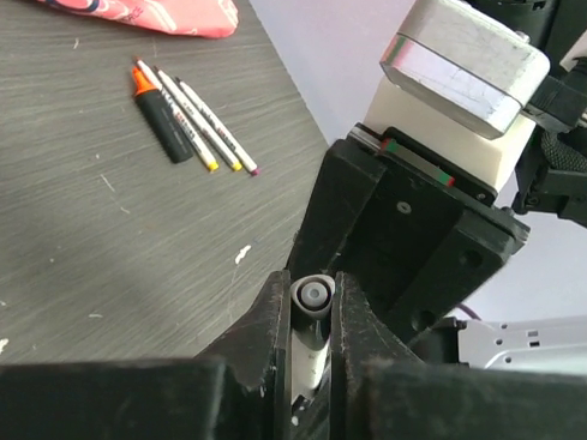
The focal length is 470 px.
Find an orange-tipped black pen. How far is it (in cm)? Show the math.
Location: (148, 96)
Edge pixels: (132, 71), (185, 159)
Apparent size = √((185 - 132)² + (159 - 71)²) = 103 px
Physical size ≈ 9.8 cm
Distance = focal length × physical size / apparent size = 470 × 9.8 / 103 = 44.7 cm
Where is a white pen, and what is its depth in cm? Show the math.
Location: (183, 100)
Edge pixels: (154, 66), (239, 169)
Apparent size = √((239 - 154)² + (169 - 66)²) = 134 px
Physical size ≈ 13.5 cm
Distance = focal length × physical size / apparent size = 470 × 13.5 / 134 = 47.4 cm
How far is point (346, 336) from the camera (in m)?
0.093
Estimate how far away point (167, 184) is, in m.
0.443
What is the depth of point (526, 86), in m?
0.138
